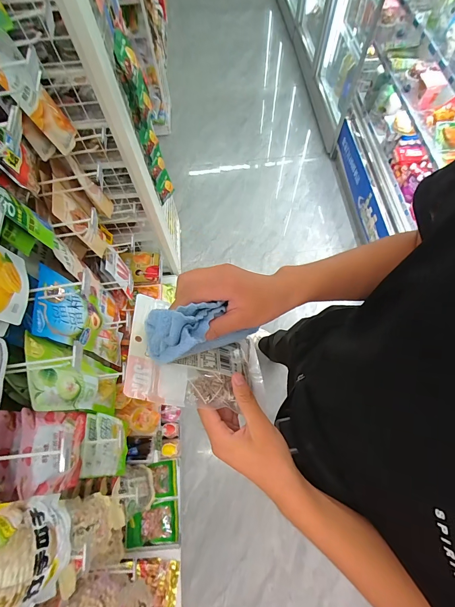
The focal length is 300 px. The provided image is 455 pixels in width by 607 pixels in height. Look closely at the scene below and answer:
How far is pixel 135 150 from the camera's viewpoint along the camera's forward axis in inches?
39.60

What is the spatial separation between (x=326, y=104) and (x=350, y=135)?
0.409 metres

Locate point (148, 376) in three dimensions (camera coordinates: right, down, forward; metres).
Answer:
(-0.081, 0.074, 0.307)

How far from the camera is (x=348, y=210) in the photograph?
196.1cm

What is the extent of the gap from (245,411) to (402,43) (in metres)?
2.013

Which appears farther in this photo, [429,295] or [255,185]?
[255,185]

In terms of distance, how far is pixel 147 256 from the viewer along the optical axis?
141.4cm

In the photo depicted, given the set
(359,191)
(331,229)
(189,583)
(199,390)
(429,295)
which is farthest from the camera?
(331,229)

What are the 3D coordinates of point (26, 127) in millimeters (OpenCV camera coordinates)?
(-469, -409, 697)

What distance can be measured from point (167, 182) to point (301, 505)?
1235mm

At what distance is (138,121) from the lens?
0.946 m

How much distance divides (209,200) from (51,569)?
1.882 metres

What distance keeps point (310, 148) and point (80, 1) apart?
1.833 m

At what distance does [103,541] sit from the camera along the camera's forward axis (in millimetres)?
751

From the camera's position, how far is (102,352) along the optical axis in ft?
3.273

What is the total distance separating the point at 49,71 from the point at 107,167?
296 millimetres

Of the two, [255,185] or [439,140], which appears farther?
[255,185]

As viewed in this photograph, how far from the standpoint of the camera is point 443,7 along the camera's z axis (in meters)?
1.140

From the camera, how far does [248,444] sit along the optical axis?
0.319m

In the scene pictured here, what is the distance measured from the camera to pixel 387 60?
151.3 centimetres

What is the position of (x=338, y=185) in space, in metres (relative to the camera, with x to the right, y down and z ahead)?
(0.753, -0.802, 2.032)

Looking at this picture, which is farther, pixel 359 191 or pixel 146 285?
pixel 359 191

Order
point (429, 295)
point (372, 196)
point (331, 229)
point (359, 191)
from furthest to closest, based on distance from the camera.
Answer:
point (331, 229), point (359, 191), point (372, 196), point (429, 295)
